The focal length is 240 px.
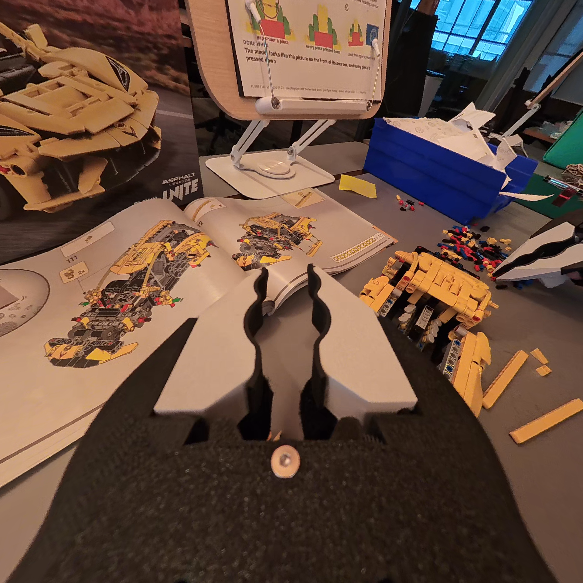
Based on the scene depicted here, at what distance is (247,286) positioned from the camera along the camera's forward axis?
0.369 feet

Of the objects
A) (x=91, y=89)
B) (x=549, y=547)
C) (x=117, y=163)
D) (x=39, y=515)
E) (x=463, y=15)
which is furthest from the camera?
(x=463, y=15)

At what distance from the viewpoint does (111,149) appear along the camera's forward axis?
0.821ft

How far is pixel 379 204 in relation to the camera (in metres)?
0.47

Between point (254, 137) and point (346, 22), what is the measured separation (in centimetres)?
19.6

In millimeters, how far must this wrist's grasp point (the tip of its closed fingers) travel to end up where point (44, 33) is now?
260

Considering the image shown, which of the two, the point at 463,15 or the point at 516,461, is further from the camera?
the point at 463,15

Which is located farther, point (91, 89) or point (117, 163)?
point (117, 163)

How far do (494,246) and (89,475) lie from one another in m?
0.56

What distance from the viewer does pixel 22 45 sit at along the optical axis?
0.18 metres

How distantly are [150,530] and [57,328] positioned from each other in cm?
23.1

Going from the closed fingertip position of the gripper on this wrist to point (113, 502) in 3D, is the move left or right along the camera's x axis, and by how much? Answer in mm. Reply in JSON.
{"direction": "left", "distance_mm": 32}

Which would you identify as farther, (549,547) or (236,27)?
(236,27)

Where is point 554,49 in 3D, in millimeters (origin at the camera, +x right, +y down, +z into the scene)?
(4887, -4504, 4543)

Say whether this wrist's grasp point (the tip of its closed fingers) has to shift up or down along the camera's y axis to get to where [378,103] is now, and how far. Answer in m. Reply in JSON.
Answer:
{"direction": "up", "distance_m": 0.322}

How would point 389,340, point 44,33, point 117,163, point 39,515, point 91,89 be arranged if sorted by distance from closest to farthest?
point 389,340, point 39,515, point 44,33, point 91,89, point 117,163

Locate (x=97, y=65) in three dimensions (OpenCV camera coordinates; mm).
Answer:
(-169, -197, 213)

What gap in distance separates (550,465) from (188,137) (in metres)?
0.49

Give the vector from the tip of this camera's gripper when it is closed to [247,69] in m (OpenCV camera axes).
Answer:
(-0.051, -0.241, 0.128)

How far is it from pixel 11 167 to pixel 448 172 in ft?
1.95

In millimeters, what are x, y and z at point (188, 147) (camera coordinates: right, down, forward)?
(-132, -183, 311)

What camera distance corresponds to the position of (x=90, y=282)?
0.23 metres

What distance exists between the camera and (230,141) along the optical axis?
226.3 cm

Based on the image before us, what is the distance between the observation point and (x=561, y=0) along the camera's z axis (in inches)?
167.26

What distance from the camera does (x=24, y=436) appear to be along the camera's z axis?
152mm

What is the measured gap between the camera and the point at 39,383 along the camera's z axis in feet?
0.56

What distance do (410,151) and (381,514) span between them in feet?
1.95
